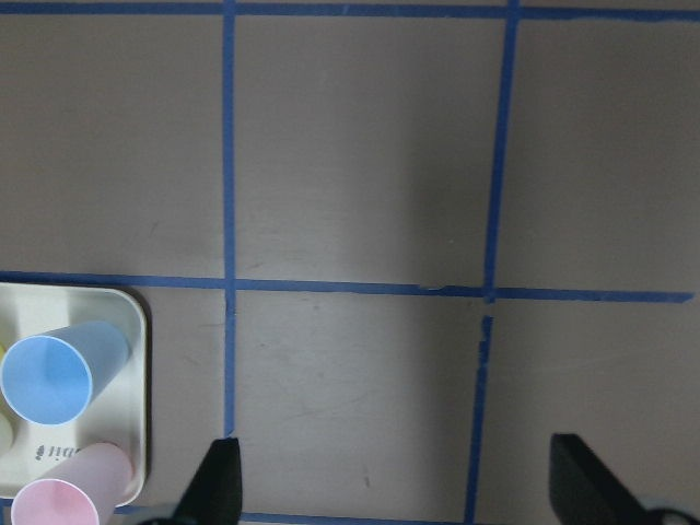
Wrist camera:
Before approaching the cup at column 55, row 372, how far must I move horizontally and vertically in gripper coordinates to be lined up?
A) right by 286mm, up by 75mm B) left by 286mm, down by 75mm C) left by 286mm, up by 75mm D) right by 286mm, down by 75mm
B)
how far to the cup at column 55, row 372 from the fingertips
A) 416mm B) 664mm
A)
